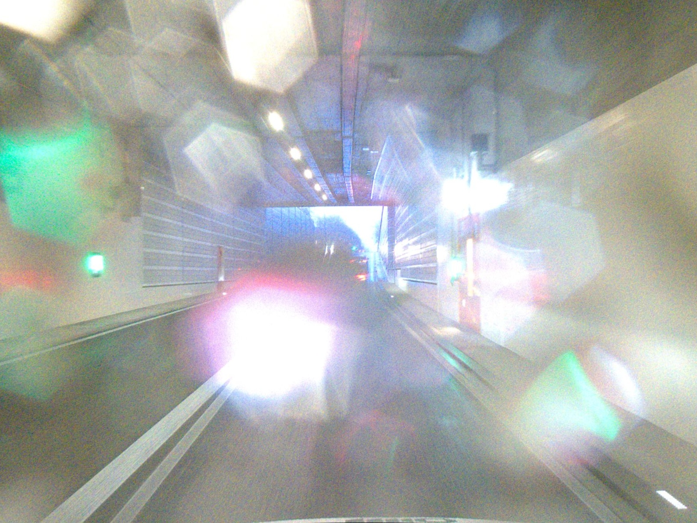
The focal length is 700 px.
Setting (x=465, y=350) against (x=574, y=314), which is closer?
(x=574, y=314)

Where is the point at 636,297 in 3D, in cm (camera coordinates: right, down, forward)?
(289, 34, 700)

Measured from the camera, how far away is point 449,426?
258 inches

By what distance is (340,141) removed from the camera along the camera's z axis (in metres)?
22.5

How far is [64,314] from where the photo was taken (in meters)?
15.2

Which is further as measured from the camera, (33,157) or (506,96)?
(33,157)

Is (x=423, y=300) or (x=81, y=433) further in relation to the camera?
(x=423, y=300)

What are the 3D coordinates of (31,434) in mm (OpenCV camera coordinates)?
(-2751, 1427, 6171)

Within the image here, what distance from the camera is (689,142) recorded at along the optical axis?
5.86 m

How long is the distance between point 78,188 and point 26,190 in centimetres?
320

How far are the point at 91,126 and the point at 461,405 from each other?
12822 millimetres

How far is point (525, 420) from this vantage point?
22.1 feet

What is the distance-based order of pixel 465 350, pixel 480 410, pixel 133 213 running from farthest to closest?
pixel 133 213
pixel 465 350
pixel 480 410

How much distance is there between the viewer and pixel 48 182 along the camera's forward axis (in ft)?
47.2

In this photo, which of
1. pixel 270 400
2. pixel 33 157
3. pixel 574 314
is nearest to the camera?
pixel 270 400

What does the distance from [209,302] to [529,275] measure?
15496 millimetres

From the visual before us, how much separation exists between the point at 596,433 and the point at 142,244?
55.8ft

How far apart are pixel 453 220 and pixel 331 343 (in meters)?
6.46

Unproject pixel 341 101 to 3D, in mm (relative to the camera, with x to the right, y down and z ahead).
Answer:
(-176, -3661, 16872)

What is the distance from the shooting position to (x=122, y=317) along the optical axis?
58.2 ft

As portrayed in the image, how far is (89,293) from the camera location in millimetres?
16527

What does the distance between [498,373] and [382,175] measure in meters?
22.9

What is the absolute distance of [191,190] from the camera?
88.1 feet
